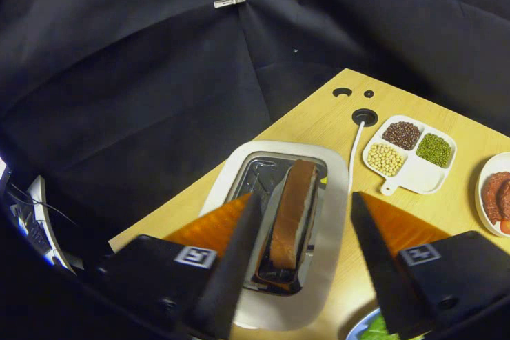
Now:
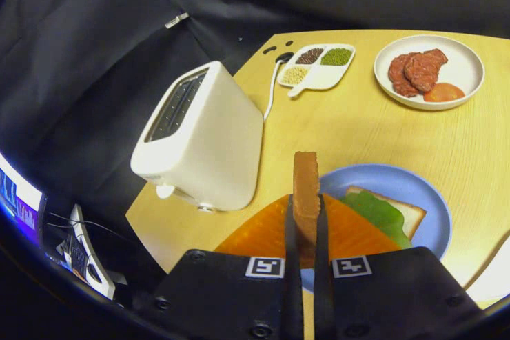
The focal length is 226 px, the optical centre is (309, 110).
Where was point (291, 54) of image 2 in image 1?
[375, 115]
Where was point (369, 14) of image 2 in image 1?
[470, 95]
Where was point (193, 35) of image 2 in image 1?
[241, 25]
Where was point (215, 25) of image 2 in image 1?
[273, 24]
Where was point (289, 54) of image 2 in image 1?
[371, 114]
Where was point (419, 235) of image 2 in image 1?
out of view
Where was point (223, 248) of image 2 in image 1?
on the gripper
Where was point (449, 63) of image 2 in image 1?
out of view
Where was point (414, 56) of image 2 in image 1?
out of view
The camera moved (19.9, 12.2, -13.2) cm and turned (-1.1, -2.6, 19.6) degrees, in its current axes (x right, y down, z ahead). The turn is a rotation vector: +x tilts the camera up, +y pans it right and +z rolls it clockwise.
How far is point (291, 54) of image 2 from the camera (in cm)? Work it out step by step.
Same point in image 1: (375, 115)
Lens distortion: too large to triangulate
Depth by eye ≈ 58.1 cm
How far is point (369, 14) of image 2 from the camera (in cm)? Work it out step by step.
Same point in image 1: (470, 95)
Lens distortion: too large to triangulate
Depth by eye ≈ 55.2 cm
